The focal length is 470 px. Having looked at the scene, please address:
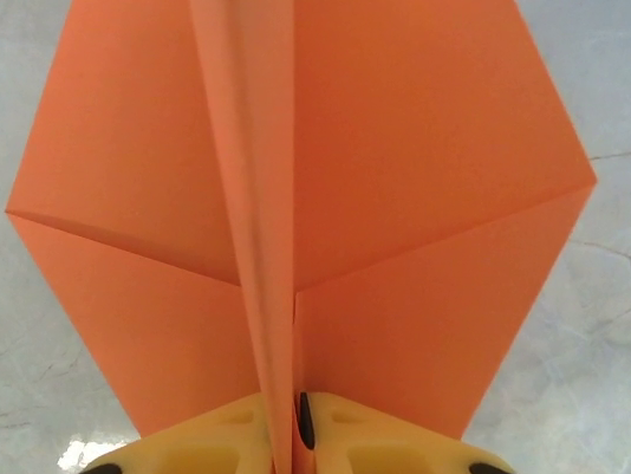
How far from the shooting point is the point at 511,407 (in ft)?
0.341

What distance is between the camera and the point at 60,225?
8.5cm

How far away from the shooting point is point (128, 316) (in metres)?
0.089

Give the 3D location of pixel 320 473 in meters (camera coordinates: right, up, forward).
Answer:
(0.001, -0.032, 0.062)

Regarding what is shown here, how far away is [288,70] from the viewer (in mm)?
78

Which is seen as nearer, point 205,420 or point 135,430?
point 205,420

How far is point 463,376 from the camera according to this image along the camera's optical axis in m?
0.093

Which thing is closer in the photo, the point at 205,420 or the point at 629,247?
the point at 205,420

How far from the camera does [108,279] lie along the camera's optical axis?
0.286 ft

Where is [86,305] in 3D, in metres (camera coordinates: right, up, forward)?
(-0.045, -0.013, 0.088)

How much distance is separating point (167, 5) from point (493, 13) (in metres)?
0.056

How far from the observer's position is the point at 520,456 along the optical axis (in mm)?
106

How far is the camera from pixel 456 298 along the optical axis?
89mm

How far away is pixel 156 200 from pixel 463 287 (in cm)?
6.0

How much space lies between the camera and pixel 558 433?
0.106 metres

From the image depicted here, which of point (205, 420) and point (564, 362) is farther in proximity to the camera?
point (564, 362)

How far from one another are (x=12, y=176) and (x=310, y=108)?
0.059 metres

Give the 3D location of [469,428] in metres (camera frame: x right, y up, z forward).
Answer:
(0.034, -0.042, 0.103)

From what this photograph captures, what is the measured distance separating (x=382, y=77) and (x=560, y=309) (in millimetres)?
63

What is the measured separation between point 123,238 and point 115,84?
1.12 inches
